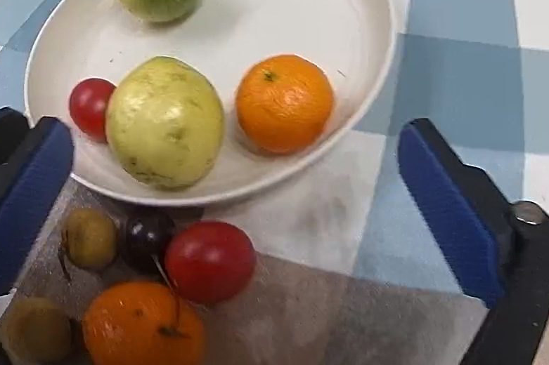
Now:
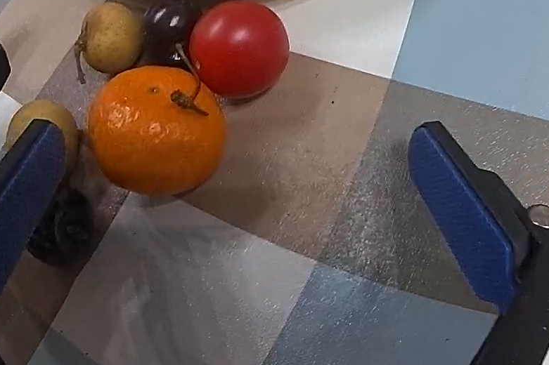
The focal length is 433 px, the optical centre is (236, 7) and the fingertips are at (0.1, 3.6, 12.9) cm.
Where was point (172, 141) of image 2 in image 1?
[160, 356]
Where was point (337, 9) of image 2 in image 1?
[301, 208]
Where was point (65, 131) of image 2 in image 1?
[59, 323]
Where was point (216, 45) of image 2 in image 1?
[190, 264]
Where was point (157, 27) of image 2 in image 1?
[134, 238]
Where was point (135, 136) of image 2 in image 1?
[127, 353]
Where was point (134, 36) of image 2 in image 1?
[113, 244]
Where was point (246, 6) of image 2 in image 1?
[216, 229]
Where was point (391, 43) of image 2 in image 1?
[352, 239]
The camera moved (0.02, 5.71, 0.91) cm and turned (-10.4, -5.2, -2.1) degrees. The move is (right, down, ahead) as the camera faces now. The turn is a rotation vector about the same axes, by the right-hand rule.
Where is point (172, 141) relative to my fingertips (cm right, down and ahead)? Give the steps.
Same point in image 1: (160, 356)
Lens distortion: too large to triangulate
Estimated depth ~ 12.3 cm
Right of the camera ~ -1.9 cm
Down from the camera ~ 4.0 cm
From the fingertips = (right, down, depth) - fingertips = (-1.9, 4.0, 12.3) - (0.1, 3.6, 12.9) = (-2.0, 0.4, -0.6) cm
Between the fingers? maybe
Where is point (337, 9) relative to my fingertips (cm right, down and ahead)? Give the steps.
Same point in image 1: (301, 208)
Lens distortion: too large to triangulate
Estimated depth ~ 17.8 cm
Right of the camera = (x - centre x) * depth / focal length = (337 - 236) * 17.8 / 433 = 4.2 cm
Down from the camera = (y - centre y) * depth / focal length = (9 - 7) * 17.8 / 433 = 0.1 cm
From the fingertips = (right, down, depth) - fingertips = (4.2, 0.1, 17.8) - (0.1, 3.6, 12.9) = (4.1, -3.5, 4.9) cm
Between the fingers? no
